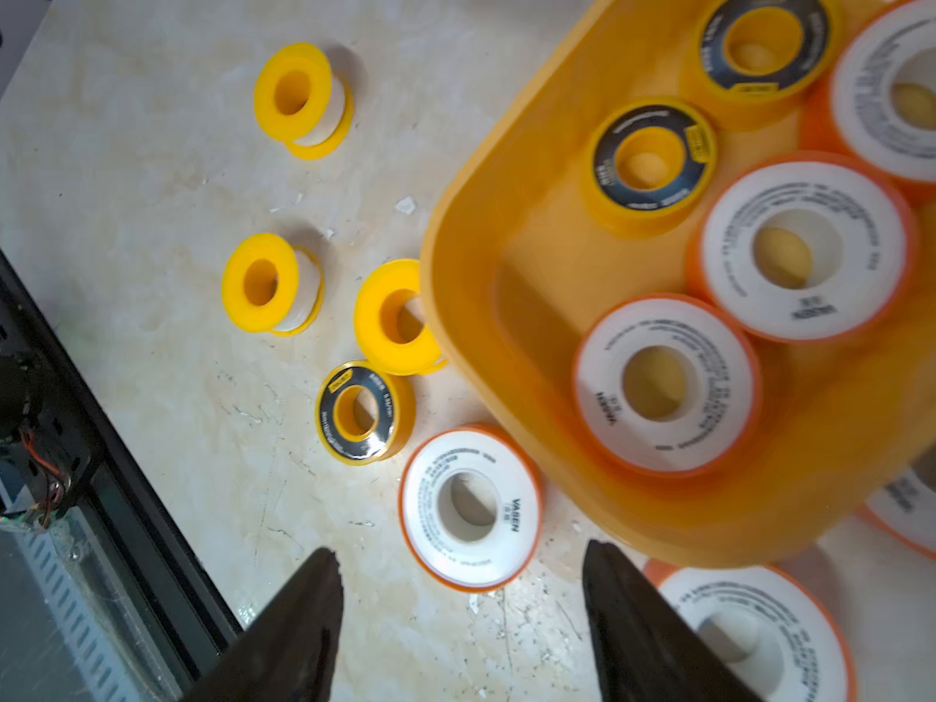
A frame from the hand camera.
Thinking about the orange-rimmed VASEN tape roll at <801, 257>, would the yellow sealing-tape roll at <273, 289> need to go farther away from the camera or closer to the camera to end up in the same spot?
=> closer
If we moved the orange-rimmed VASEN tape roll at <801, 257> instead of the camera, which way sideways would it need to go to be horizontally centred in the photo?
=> left
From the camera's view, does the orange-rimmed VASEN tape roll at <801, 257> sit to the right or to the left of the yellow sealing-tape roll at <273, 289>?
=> right
